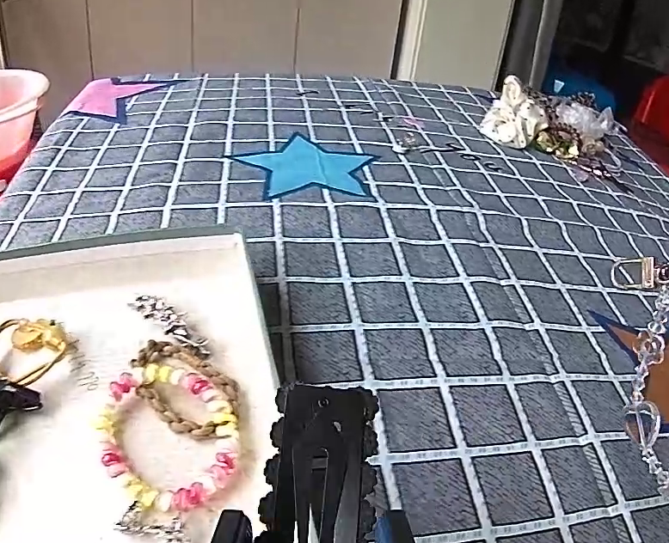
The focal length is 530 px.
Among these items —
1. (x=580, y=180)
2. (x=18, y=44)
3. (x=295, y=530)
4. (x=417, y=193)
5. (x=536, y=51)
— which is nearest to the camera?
(x=295, y=530)

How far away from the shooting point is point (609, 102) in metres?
1.577

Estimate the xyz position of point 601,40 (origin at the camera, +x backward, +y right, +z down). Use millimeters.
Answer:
(-1758, 1022, -958)

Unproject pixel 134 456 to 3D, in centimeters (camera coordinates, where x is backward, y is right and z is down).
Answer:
(-20.6, -8.6, 7.7)

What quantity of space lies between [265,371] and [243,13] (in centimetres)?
137.5

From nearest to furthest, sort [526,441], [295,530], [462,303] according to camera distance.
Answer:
[295,530], [526,441], [462,303]

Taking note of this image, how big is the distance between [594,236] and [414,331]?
235mm

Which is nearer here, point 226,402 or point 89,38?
point 226,402

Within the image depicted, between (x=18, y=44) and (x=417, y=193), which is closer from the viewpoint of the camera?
(x=417, y=193)

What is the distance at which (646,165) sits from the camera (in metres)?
0.632

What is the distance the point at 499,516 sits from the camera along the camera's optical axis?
0.679ft

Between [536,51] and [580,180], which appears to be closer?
[580,180]

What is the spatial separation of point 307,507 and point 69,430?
0.491ft

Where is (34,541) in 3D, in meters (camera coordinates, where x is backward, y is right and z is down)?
(-0.166, -0.121, 0.102)

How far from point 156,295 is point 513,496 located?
0.216 metres

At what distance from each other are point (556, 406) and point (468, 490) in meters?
0.081

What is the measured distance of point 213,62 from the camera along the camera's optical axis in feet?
4.643

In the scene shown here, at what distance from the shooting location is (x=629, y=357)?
12.03 inches

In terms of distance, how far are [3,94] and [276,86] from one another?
0.808 metres

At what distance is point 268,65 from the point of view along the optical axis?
145.3 centimetres

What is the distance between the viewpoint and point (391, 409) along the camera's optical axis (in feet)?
0.818

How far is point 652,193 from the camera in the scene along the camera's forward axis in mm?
559

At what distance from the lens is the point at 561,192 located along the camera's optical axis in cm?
48.5
